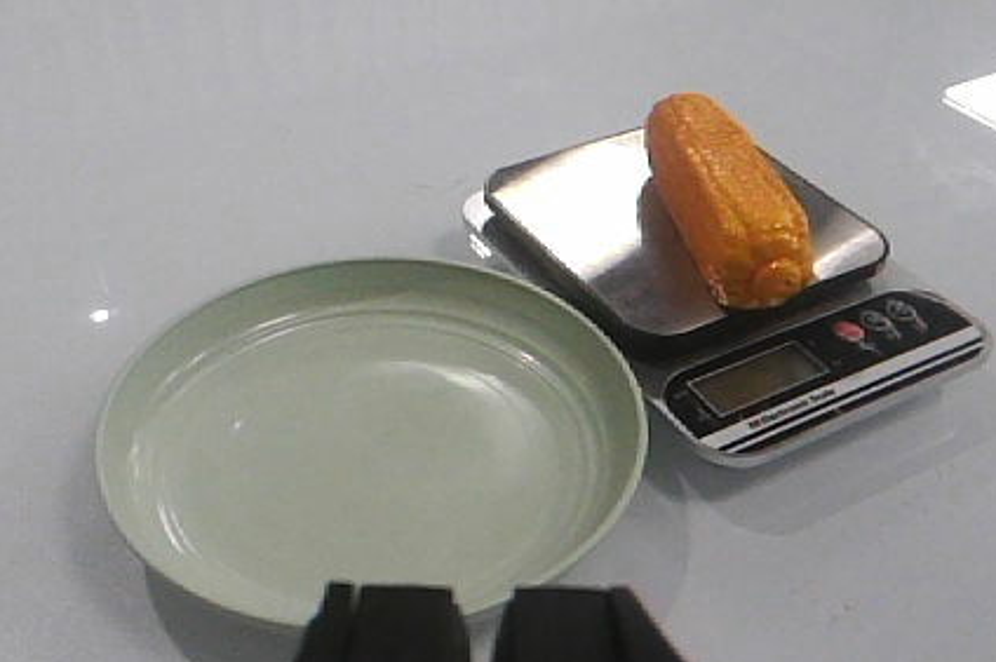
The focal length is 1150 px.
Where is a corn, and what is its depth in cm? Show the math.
Location: (736, 214)
Opposite edges: (677, 225), (776, 171)
Apparent span = sqrt((776 - 677)^2 + (225 - 171)^2) = 113 px
Real span ≈ 4.4 cm
Depth = focal length * real span / apparent span = 1150 * 4.4 / 113 = 44.8 cm
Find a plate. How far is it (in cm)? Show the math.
Location: (372, 423)
Opposite edges: (96, 457), (645, 420)
Apparent span = sqrt((645 - 96)^2 + (457 - 420)^2) = 550 px
Real span ≈ 19.5 cm
Depth = focal length * real span / apparent span = 1150 * 19.5 / 550 = 40.8 cm
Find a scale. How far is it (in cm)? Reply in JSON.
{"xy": [757, 383], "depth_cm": 44.3}
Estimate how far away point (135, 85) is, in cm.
68.3
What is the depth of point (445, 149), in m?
0.628
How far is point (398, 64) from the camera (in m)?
0.708
